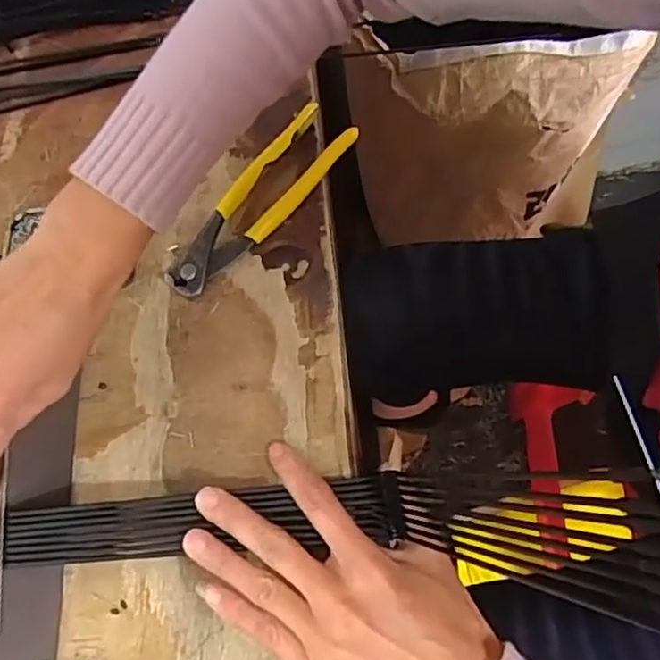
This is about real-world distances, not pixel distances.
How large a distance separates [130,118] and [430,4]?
0.171 meters

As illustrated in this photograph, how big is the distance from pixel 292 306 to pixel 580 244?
0.245 m

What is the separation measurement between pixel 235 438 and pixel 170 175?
0.538 ft

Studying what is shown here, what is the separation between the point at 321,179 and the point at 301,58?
9.9 cm

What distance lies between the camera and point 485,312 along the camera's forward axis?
1.597 ft

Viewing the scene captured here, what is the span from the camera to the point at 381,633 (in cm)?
32.5

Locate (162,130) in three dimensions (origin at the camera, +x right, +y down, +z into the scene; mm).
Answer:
(-87, -104, 322)

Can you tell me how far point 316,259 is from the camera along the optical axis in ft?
1.394

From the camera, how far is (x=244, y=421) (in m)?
0.397

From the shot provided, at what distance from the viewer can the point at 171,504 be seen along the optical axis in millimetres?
374

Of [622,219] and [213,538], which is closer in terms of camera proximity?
[213,538]

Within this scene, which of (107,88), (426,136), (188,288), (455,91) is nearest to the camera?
(188,288)

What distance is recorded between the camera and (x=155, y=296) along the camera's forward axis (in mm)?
431

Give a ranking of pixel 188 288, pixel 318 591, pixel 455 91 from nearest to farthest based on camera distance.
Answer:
pixel 318 591, pixel 188 288, pixel 455 91

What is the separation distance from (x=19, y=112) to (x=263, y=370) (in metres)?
0.292

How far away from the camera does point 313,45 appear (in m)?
0.347

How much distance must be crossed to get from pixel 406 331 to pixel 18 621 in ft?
1.005

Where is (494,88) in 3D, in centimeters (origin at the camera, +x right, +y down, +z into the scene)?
(17.0, -25.0, 62.8)

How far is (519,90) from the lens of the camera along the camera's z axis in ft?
2.033

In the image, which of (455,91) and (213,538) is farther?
(455,91)

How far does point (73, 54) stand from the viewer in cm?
49.7

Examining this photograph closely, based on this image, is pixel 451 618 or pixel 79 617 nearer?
pixel 451 618

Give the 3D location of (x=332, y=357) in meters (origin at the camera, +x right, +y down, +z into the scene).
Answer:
(0.002, 0.017, 0.401)
